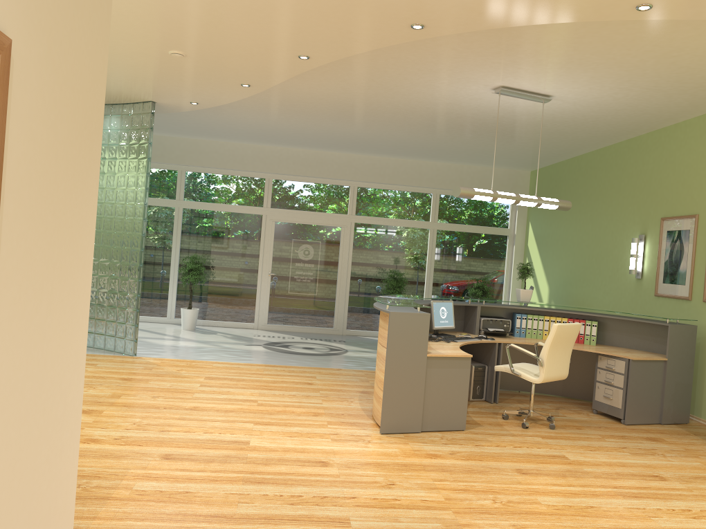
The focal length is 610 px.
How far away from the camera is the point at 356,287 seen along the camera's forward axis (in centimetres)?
1199

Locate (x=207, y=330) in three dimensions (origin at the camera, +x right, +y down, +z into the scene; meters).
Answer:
(-2.60, 1.19, 11.02)

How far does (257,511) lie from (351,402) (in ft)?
9.62

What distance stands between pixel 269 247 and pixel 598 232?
19.2 feet

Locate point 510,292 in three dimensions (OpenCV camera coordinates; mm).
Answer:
(3135, 565, 12225)

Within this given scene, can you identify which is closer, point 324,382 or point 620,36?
point 620,36

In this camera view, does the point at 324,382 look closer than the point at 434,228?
Yes

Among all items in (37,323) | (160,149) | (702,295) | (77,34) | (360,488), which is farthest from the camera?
(160,149)

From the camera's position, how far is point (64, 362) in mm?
2662

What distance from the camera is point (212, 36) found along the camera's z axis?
17.6 ft

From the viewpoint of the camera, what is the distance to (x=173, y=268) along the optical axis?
11591mm

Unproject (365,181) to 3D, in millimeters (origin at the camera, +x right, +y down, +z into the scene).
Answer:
(234, -1602, 11835)

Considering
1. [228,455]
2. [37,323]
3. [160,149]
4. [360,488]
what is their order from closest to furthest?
[37,323]
[360,488]
[228,455]
[160,149]

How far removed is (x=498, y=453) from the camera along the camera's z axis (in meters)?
5.06

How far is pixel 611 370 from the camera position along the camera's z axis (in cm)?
661

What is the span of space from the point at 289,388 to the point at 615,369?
3.54 meters

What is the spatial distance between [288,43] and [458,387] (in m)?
3.44

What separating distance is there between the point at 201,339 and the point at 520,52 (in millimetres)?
6671

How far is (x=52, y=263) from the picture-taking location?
2448 mm

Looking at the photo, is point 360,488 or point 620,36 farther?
point 620,36

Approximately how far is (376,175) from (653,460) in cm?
775

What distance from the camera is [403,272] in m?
12.1

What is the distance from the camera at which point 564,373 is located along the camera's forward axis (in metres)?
6.12
